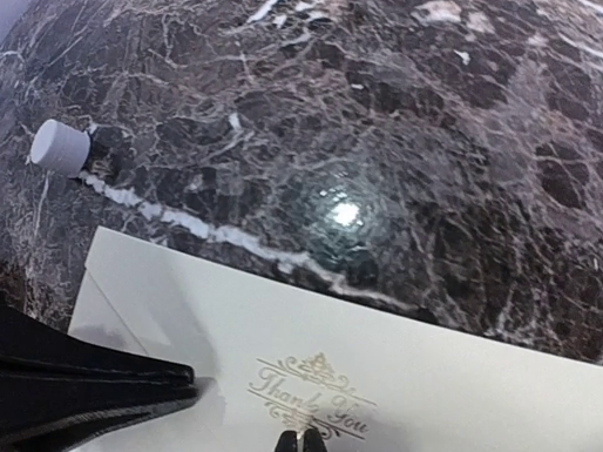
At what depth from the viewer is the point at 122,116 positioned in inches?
6.85

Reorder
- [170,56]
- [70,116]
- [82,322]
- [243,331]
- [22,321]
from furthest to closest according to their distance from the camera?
[70,116] → [170,56] → [82,322] → [243,331] → [22,321]

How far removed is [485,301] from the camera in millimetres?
90

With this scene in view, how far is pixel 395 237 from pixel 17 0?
548mm

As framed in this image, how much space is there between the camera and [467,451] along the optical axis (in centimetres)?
7.9

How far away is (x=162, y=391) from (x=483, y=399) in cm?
8.2

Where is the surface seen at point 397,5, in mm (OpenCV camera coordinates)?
(34, -79, 127)

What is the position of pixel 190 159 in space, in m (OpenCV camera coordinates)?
(-0.041, -0.025, 0.144)

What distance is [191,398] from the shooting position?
10.3 centimetres

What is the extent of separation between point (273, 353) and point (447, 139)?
0.253ft

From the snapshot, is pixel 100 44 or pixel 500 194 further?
pixel 100 44

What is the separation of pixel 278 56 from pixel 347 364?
11.0 centimetres

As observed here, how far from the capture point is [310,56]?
13.6cm

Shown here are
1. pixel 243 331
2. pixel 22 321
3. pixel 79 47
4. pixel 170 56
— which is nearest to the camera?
pixel 22 321

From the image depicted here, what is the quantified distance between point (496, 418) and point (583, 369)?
24 millimetres

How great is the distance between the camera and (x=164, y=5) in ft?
0.636

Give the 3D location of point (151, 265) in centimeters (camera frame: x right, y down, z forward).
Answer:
(-5.4, 1.4, 13.7)

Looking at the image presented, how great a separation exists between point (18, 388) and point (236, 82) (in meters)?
0.126

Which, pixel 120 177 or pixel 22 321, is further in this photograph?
pixel 120 177

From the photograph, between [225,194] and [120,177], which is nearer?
[225,194]

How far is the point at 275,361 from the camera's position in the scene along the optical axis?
0.107 m

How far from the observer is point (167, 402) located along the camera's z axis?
9.6cm

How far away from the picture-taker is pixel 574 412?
0.072 metres
